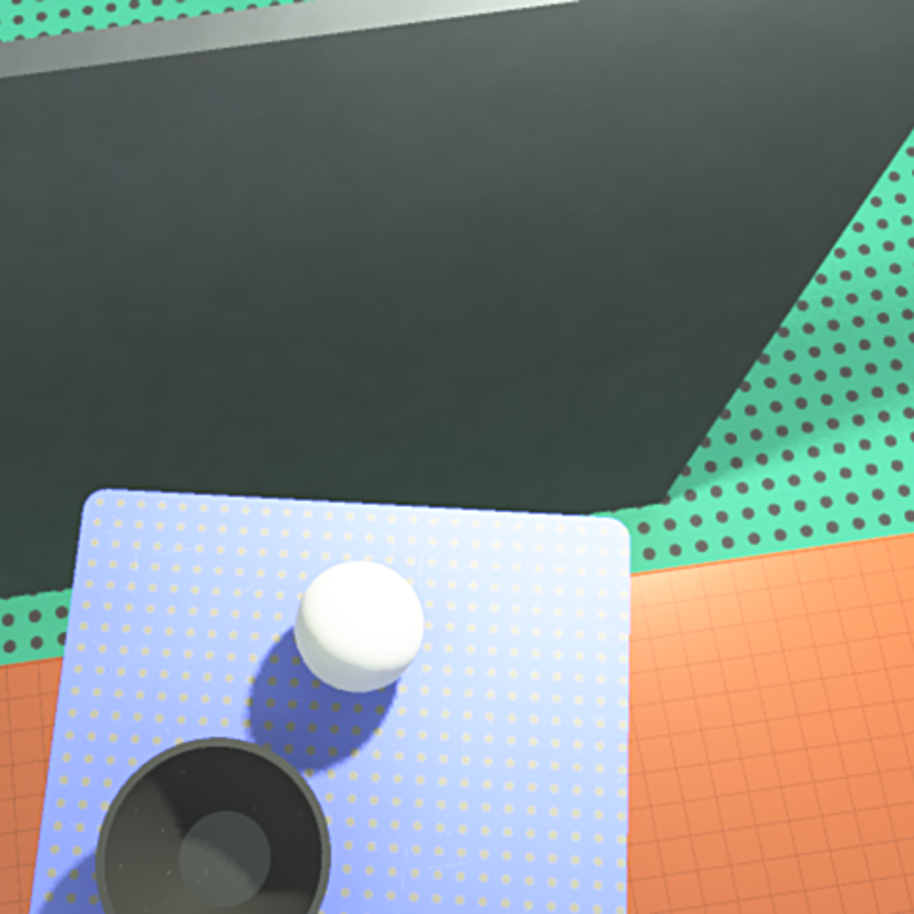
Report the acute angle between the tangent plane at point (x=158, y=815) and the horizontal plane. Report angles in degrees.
52°
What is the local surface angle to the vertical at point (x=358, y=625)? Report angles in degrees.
81°
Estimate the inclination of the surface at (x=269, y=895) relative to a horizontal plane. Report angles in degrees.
47°
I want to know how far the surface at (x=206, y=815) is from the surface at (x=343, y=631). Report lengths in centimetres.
12.4cm
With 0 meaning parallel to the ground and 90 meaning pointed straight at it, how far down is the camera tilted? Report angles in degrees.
73°
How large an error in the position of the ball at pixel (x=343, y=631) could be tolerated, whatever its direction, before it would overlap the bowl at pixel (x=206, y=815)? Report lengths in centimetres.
4.3cm
